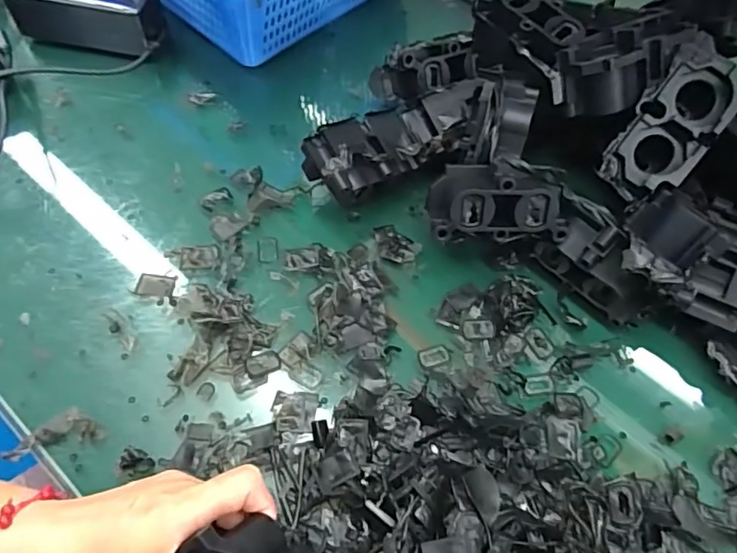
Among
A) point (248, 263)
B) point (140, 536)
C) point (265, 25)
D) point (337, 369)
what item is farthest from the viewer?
point (265, 25)

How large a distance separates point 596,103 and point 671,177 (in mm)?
77

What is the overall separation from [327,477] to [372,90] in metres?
0.354

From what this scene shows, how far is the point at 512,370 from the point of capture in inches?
15.70

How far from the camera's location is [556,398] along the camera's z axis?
38.4 cm

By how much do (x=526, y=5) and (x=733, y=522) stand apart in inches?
16.27

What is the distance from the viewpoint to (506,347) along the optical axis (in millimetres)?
409

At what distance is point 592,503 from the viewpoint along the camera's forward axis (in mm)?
338

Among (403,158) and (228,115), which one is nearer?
(403,158)

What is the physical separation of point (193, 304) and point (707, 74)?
409 millimetres

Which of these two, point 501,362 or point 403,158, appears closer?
point 501,362

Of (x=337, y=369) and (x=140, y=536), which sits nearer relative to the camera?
(x=140, y=536)

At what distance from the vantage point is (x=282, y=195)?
0.469 m

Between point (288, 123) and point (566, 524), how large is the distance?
1.336 ft

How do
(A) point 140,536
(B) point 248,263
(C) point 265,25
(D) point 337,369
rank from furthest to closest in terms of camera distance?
(C) point 265,25, (B) point 248,263, (D) point 337,369, (A) point 140,536

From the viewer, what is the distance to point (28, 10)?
524 millimetres

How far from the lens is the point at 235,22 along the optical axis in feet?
1.609

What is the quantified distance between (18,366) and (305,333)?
198 mm

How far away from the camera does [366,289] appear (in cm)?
42.3

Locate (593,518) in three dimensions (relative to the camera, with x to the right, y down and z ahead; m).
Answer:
(0.142, 0.153, 0.337)

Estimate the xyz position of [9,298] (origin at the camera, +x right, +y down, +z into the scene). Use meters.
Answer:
(-0.265, 0.017, 0.408)

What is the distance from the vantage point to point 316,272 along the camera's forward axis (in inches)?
17.00

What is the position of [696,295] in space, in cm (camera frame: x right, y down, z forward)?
(23.8, 1.5, 39.7)
